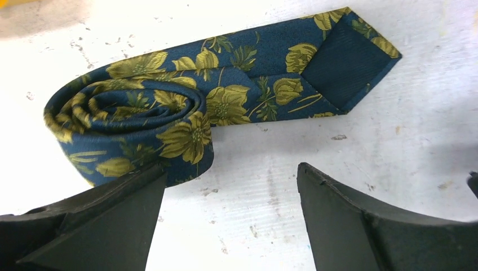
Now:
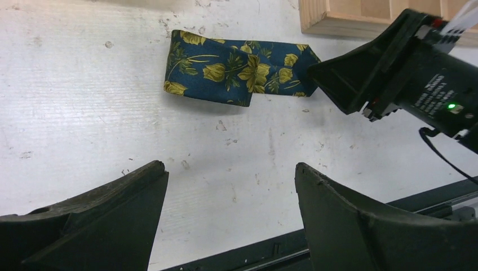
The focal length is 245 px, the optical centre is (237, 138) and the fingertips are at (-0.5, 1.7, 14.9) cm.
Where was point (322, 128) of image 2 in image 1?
[374, 162]
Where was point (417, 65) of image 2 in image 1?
out of view
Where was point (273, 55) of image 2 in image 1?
[262, 54]
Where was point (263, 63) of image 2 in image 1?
[234, 84]
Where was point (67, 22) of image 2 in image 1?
out of view
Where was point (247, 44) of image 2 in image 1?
[206, 48]
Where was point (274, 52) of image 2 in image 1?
[264, 48]
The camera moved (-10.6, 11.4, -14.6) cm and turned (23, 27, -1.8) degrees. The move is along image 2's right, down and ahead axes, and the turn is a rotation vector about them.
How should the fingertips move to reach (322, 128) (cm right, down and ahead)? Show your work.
In image 1: (374, 162)
Lens distortion: small
Corrected for the turn = (374, 162) rotated by (-23, -27, 1.8) degrees = (251, 265)
Parallax in y = 265 - 128 = 137 px
Pixels from centre = 265 - 138 = 127 px
Depth = (focal length * move down - pixels from centre * move ahead) / parallax = (245 * 11.4 - 127 * (-14.6)) / 137 = (2793 - (-1854.2)) / 137 = 4647.2 / 137 = 33.9 cm
Right of the camera = (x - centre x) * depth / focal length = (322 - 237) * 33.9 / 245 = 11.8 cm
Down from the camera = (y - centre y) * depth / focal length = (128 - 138) * 33.9 / 245 = -1.4 cm
Offset = (right, down, depth) - fingertips = (11.8, -1.4, 33.9) - (-0.5, 1.7, 14.9) = (12.3, -3.1, 19.0) cm
Between the fingers? no
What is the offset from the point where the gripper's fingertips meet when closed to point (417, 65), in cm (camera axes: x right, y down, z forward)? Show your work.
In image 1: out of view, so can't triangulate
Depth ≈ 19.9 cm
Right of the camera ≈ 14.9 cm
Down from the camera ≈ -6.0 cm
Offset = (right, down, depth) - fingertips = (14.9, -6.0, 19.9) - (-0.5, 1.7, 14.9) = (15.4, -7.7, 5.0) cm
Between the fingers? no
